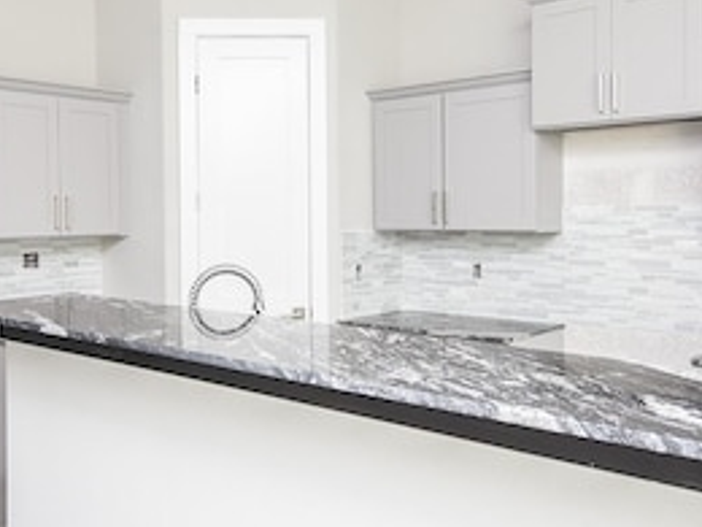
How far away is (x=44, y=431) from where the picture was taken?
223 centimetres

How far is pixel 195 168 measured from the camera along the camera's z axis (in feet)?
14.3

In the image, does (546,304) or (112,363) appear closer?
(112,363)

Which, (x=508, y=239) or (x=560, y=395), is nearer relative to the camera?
(x=560, y=395)

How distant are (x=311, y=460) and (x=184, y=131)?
3.01 m

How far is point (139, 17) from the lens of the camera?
14.5ft

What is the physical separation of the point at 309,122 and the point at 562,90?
4.13ft

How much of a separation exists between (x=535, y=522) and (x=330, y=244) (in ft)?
10.4

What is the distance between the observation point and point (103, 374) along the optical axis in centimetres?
204

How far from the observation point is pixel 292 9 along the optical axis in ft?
14.3

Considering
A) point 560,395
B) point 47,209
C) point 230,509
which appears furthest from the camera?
point 47,209

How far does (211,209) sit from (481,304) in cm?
151

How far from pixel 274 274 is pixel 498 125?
1.34 metres

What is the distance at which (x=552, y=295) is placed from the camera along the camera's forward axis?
4.36 meters

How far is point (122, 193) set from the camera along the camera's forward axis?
452 centimetres

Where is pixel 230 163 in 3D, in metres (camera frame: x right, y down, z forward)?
(-0.63, -0.52, 4.39)

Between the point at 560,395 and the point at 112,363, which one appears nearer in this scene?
the point at 560,395

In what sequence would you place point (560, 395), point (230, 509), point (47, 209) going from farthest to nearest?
point (47, 209) → point (230, 509) → point (560, 395)

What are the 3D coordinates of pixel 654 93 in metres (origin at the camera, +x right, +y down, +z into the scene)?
(1.25, -0.71, 3.66)

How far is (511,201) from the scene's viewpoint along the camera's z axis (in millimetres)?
4201

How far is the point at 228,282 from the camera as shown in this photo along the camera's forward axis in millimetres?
4431

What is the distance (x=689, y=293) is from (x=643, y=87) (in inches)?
37.3

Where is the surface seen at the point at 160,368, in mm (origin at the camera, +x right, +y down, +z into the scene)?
(-398, 217, 1747)
